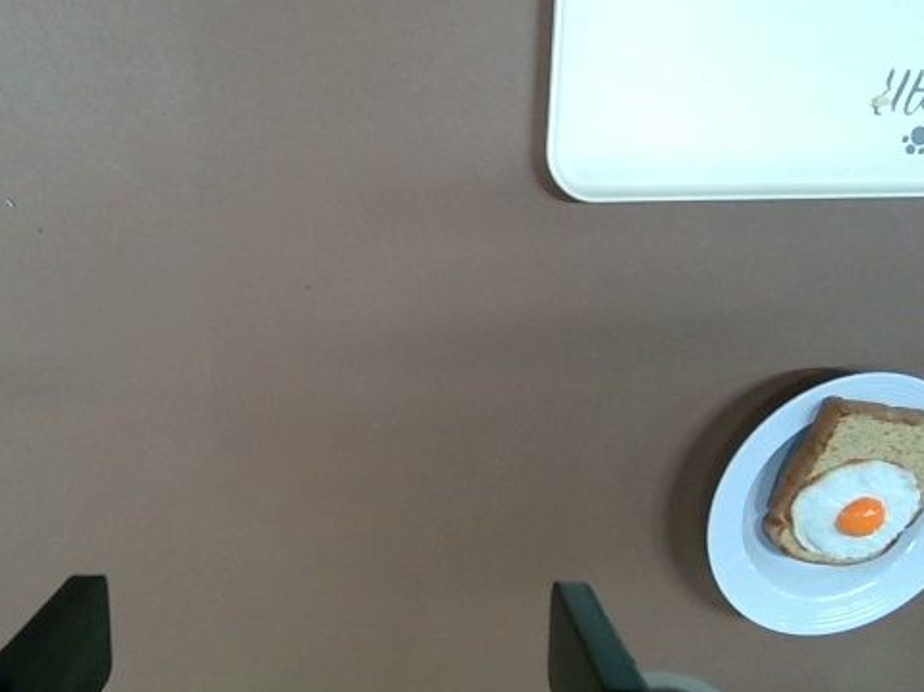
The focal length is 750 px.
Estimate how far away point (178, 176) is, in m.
0.464
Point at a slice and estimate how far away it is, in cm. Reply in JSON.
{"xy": [919, 442], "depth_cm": 52.9}
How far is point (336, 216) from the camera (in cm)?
48.3
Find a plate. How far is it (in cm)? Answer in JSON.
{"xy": [789, 596], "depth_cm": 58.2}
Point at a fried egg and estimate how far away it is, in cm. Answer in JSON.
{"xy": [855, 509], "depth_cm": 54.2}
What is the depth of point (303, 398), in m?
0.515
